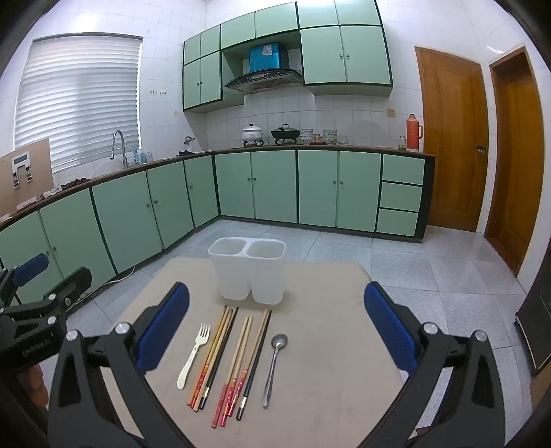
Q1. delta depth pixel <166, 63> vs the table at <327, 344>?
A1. Estimated 4.5 feet.

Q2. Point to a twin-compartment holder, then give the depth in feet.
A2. <248, 269>, 1.3 feet

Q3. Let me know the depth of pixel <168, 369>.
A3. It's roughly 0.9 feet from the lens.

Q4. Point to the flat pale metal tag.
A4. I don't see the flat pale metal tag anywhere in the frame.

